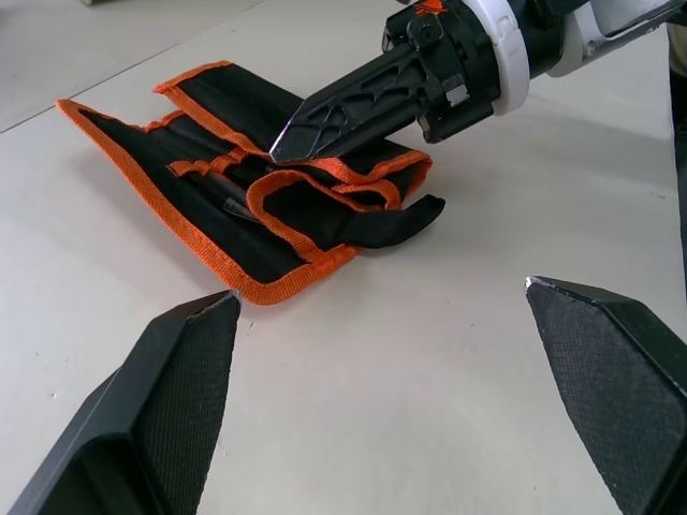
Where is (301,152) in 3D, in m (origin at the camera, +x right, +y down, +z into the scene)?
(-0.020, -0.049, 0.203)

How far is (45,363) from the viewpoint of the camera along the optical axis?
6.65 inches

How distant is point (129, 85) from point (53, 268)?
0.553 feet

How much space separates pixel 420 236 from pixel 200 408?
0.519 ft

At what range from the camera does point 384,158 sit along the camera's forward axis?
226 mm

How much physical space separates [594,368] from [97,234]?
8.64 inches

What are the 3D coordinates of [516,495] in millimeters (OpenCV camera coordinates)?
(58, 81, 140)

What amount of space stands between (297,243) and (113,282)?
8.7 cm

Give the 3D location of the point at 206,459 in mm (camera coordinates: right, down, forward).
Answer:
(-25, 38, 77)

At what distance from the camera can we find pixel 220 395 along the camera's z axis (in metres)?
0.087

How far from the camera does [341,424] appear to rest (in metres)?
0.156

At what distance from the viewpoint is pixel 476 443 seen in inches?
5.98

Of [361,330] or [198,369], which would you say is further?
[361,330]

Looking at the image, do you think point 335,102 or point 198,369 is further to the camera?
point 335,102

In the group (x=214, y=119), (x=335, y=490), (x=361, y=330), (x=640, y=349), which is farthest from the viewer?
(x=214, y=119)

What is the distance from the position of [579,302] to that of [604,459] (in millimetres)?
28

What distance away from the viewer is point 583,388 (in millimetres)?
79

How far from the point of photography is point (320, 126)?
199 millimetres

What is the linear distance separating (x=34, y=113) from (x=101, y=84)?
0.162ft

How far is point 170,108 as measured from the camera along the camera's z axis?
0.931ft

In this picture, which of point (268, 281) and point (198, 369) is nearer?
point (198, 369)

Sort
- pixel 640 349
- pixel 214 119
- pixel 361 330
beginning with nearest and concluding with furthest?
pixel 640 349
pixel 361 330
pixel 214 119

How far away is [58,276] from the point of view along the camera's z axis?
196 mm
